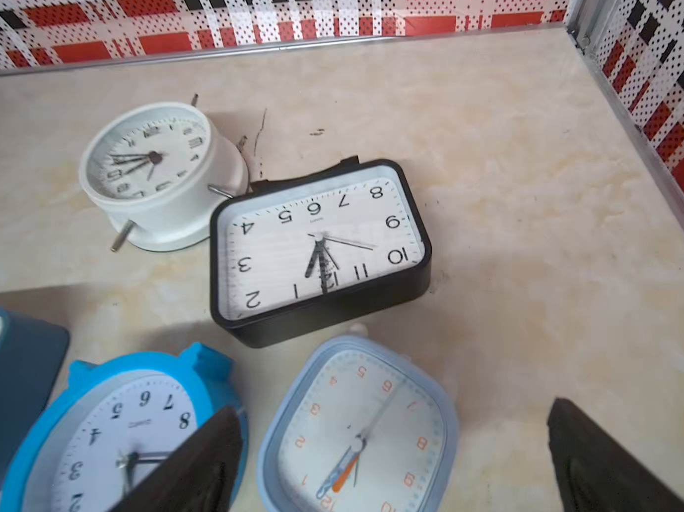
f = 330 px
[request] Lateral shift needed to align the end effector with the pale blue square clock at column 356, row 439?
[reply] 1.7 centimetres to the left, roughly.
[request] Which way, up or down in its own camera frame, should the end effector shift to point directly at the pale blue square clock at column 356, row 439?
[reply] Down in the wrist-cam view.
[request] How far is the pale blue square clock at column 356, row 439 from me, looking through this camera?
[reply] About 17.2 centimetres from the camera.
